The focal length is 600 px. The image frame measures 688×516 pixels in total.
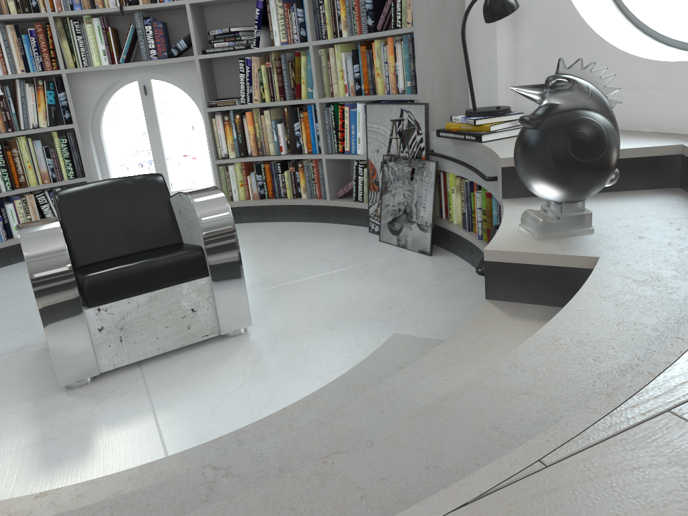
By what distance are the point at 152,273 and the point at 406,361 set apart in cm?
114

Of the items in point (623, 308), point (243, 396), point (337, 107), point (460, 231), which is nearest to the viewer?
point (623, 308)

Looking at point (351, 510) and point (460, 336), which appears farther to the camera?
point (460, 336)

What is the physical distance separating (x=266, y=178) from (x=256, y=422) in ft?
9.94

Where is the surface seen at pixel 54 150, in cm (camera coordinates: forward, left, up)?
(431, 210, 65)

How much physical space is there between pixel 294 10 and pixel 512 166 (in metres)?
2.31

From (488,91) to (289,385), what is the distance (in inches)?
83.0

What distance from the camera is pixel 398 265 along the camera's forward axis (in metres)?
3.39

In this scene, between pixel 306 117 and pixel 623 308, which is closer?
pixel 623 308

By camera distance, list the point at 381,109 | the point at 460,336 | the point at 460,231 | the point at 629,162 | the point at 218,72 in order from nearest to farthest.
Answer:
the point at 460,336
the point at 629,162
the point at 460,231
the point at 381,109
the point at 218,72

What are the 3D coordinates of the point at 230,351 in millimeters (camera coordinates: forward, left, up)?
(2569, 488, -478)

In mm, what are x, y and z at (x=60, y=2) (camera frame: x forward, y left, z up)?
(4103, 1956, 1638)

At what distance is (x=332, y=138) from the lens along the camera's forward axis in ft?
13.8

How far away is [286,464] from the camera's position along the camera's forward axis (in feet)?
4.13

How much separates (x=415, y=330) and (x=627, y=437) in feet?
6.18

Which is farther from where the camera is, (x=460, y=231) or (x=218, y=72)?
(x=218, y=72)

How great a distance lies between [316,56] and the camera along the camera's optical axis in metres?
4.07

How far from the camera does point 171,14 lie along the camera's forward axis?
4.54m

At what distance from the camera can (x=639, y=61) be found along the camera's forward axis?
2652 millimetres

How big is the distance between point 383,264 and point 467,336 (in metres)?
1.71

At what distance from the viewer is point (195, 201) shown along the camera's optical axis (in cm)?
256

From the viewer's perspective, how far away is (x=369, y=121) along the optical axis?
3.85 metres

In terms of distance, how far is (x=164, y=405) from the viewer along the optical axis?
7.21ft
